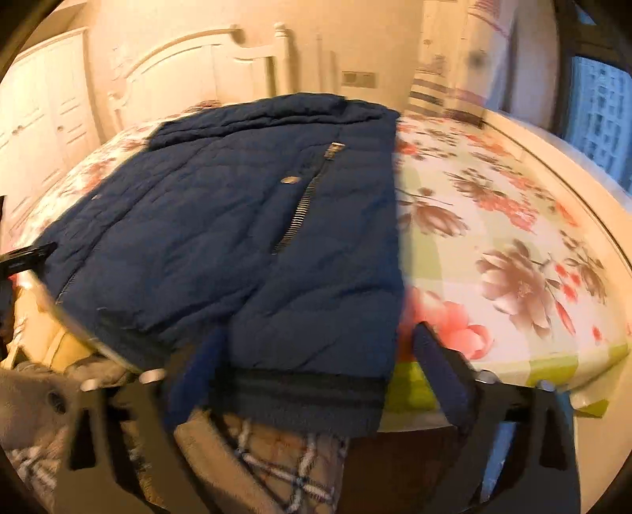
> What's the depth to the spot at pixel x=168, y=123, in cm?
40.4
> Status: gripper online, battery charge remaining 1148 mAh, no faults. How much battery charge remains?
The remaining battery charge is 1148 mAh.
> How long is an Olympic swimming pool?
An Olympic swimming pool is 50 metres long.
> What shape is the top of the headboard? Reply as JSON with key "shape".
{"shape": "curved"}
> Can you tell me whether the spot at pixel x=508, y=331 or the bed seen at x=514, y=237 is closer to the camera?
spot at pixel x=508, y=331
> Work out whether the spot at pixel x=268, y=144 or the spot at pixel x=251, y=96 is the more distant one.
spot at pixel x=251, y=96
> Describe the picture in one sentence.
A puffy garment with a zipped pocket lies on a bed with flowery covers, seen between the black jaws of a gripper in a bedroom with a window.
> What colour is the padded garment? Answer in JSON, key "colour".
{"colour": "dark blue"}
